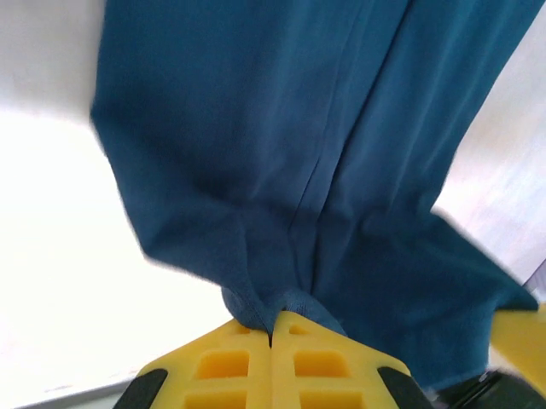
- pixel <293, 60> z-depth: 5.4 inches
- camera-to-t-shirt located at <281, 128> distance: 6.0 inches
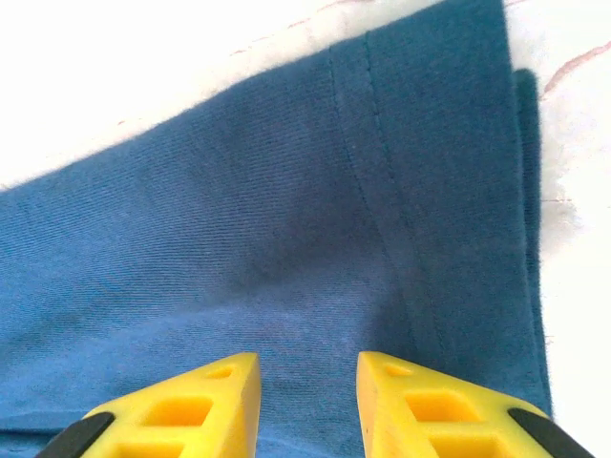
- the stitched hem located at <439, 172> z-depth: 2.6 inches
- camera-to-pixel <291, 391> distance: 4.7 inches
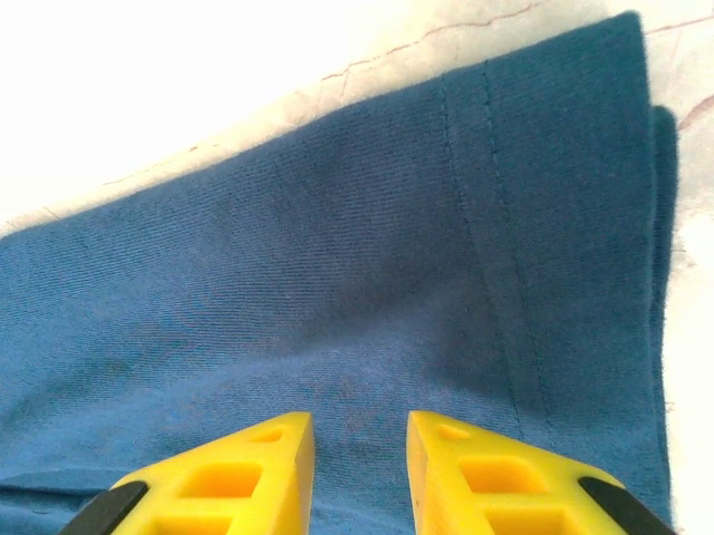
- the t-shirt located at <335, 256> z-depth: 3.4 inches
- camera-to-pixel <667, 185> distance: 2.6 inches
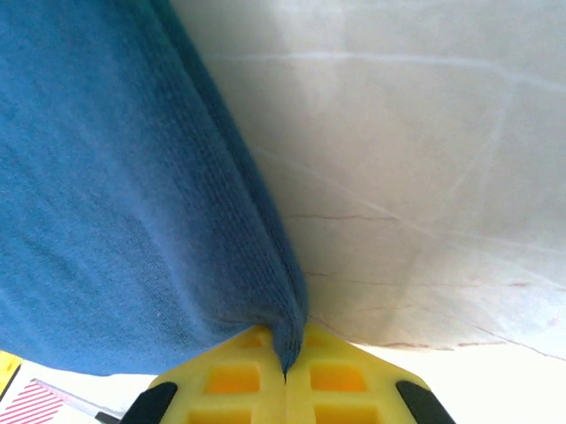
- the worktop located at <407, 177> z-depth: 2.1 inches
- camera-to-pixel <30, 299> distance: 4.5 inches
